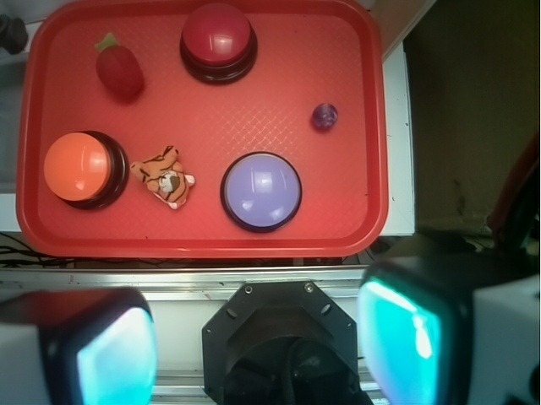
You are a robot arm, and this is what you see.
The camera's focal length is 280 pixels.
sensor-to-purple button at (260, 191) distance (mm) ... 282
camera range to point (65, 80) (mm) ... 314
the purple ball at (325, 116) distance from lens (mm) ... 294
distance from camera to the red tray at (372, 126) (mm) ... 312
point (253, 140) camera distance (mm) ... 315
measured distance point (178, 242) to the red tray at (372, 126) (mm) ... 252
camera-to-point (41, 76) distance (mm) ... 308
